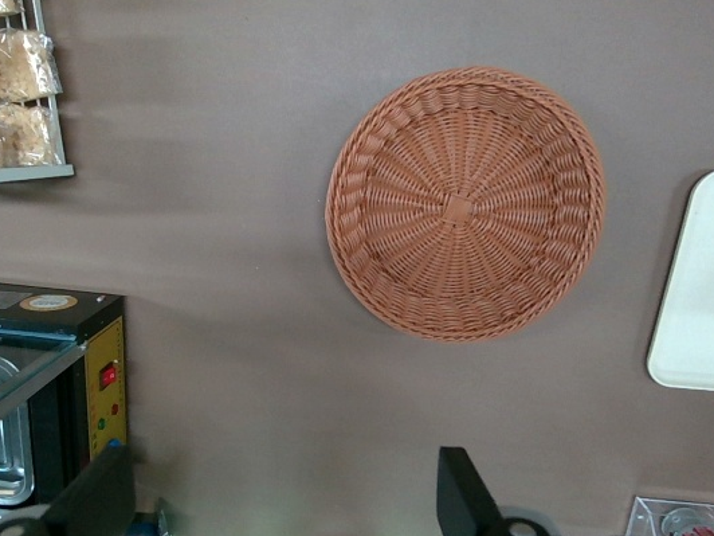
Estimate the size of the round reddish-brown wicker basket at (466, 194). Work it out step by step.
True size ≈ 29.0 cm
Opposite edges: (326, 204), (603, 204)
Size in pixels = 603 - 326 = 277 px
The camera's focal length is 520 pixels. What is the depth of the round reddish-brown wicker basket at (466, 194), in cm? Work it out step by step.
Distance = focal length · true size / size in pixels = 520 · 29.0 / 277 = 54.4 cm
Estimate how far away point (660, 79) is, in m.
0.557
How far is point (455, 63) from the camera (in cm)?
56.6
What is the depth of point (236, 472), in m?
0.728
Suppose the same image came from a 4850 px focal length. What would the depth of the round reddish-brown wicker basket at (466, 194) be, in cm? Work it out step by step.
Distance = focal length · true size / size in pixels = 4850 · 29.0 / 277 = 507.8 cm
